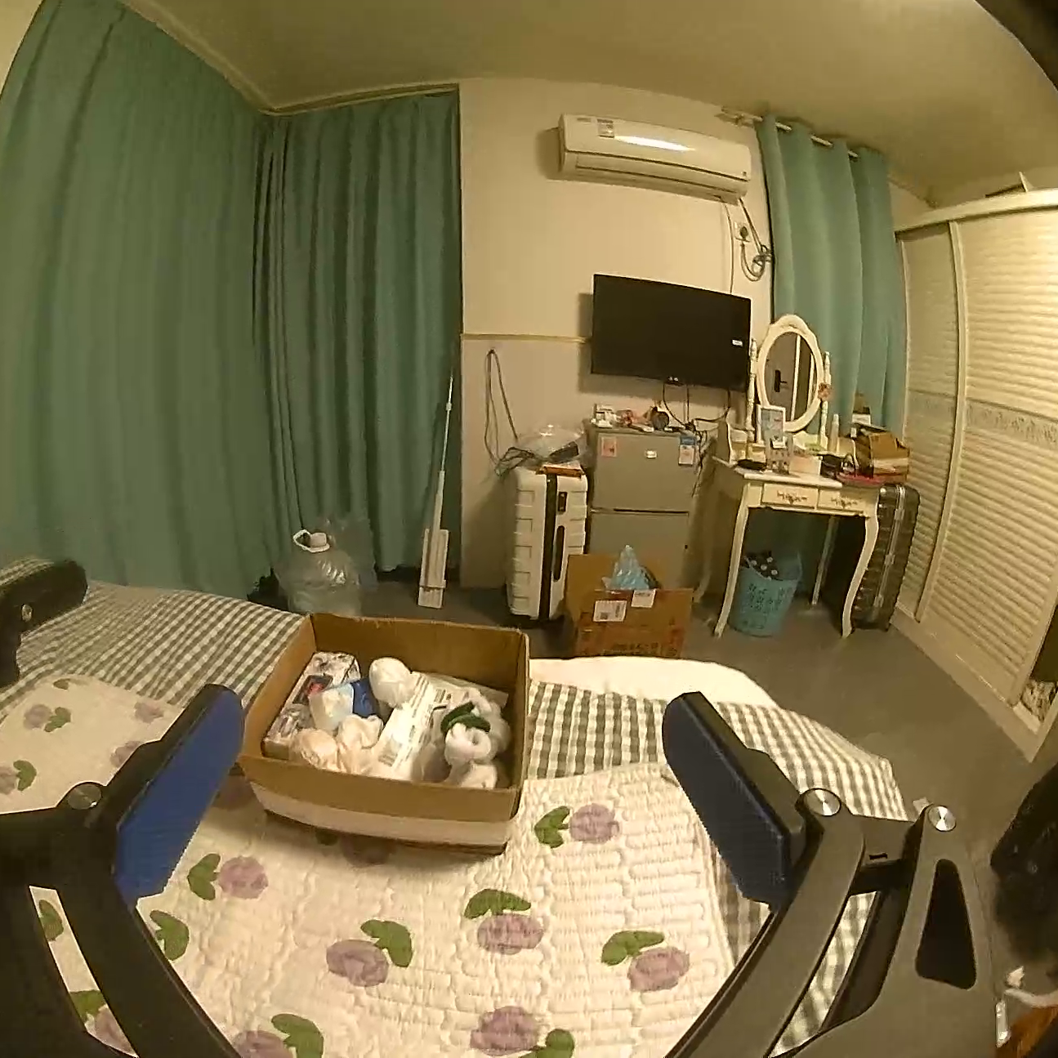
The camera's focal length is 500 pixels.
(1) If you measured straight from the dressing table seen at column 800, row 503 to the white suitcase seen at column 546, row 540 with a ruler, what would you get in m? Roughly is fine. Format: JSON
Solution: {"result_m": 1.0}
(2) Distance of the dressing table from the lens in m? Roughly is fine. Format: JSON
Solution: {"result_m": 1.6}
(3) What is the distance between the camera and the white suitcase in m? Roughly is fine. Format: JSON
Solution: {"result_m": 1.8}
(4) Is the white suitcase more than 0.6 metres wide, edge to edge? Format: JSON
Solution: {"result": false}
